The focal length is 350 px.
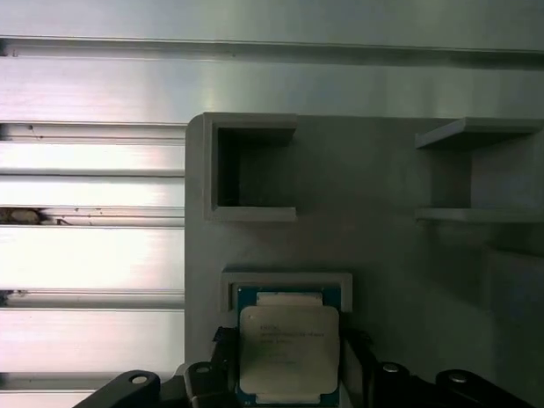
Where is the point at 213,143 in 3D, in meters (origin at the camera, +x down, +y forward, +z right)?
(-0.021, 0.122, -0.021)

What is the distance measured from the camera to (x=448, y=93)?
0.168 m

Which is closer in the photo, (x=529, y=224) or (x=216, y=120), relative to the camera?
(x=216, y=120)

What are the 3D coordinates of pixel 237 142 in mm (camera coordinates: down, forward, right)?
(-27, 150, -15)

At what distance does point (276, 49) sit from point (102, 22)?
0.083 m

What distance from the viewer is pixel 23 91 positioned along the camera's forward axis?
0.533 feet

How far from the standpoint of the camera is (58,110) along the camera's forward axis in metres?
0.163

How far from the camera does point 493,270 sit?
160mm

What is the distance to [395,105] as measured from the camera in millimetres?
168

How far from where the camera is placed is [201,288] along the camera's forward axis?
16.0cm

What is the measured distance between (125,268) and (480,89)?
193mm

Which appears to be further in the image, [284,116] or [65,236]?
[65,236]

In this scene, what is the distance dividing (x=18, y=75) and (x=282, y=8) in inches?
5.07

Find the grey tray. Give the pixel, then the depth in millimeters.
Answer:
(385,255), 163 millimeters

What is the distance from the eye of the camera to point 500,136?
13.5 cm

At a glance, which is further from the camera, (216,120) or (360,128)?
(360,128)

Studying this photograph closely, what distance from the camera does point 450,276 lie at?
16.4cm

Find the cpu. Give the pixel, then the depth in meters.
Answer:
[288, 347], 0.146 meters

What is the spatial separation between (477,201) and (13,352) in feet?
0.755
